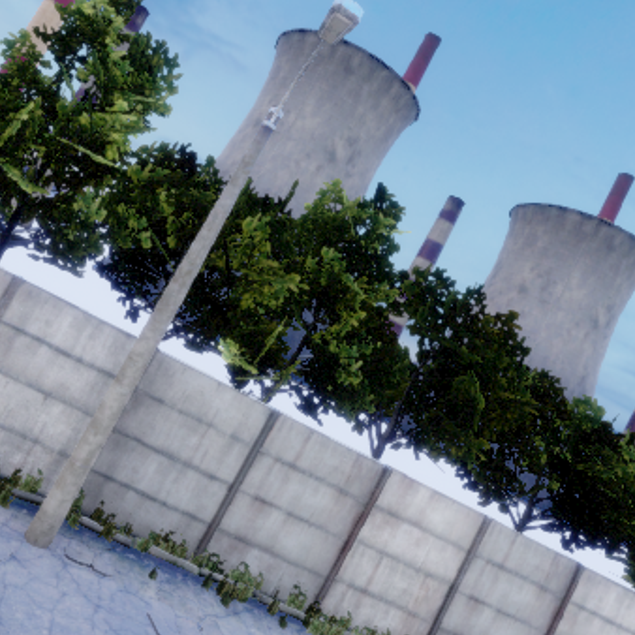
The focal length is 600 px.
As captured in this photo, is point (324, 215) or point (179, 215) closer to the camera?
point (179, 215)

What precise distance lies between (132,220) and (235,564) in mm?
9178

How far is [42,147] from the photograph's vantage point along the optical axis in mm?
14124

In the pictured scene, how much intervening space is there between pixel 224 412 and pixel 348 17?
26.9ft

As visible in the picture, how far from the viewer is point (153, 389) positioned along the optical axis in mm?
12594

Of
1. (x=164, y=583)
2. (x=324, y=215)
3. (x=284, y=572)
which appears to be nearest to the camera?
(x=164, y=583)

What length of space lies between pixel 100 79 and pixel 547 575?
16.5m

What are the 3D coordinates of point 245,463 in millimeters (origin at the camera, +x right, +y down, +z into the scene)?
(-1620, 3120, 13357)

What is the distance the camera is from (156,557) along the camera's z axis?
41.8ft

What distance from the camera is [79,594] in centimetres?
1001

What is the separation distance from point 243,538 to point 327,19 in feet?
35.0

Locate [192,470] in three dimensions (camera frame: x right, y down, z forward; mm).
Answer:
(-2721, 3235, 13084)

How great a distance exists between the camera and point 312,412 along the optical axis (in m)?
16.8

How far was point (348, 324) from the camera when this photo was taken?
16.6m

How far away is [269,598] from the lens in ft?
44.4

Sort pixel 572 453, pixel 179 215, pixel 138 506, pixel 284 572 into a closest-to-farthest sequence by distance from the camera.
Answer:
pixel 138 506, pixel 284 572, pixel 179 215, pixel 572 453

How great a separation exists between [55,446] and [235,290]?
720 cm

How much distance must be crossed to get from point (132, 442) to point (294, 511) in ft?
12.9

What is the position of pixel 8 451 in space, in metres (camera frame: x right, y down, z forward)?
(-6.27, 2.68, 12.02)

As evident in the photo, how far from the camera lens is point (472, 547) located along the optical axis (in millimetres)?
15299

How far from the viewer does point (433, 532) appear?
49.2ft

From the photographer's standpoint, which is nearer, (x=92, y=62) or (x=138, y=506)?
(x=138, y=506)

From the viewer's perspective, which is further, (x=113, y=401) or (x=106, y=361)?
(x=106, y=361)
